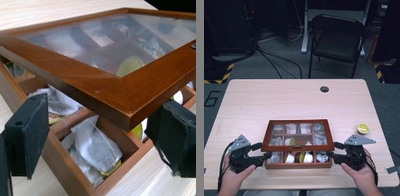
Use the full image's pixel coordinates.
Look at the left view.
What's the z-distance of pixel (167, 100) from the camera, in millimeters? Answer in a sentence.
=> Looking through the camera, pixel (167, 100) is about 86 millimeters away.
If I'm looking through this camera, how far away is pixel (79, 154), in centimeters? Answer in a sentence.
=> From the lens, pixel (79, 154) is about 16.0 centimeters away.
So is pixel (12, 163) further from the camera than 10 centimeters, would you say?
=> no
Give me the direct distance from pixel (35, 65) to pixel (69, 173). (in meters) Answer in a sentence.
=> The vector from pixel (35, 65) to pixel (69, 173) has a length of 0.086 meters.
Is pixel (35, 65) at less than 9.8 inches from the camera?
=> yes
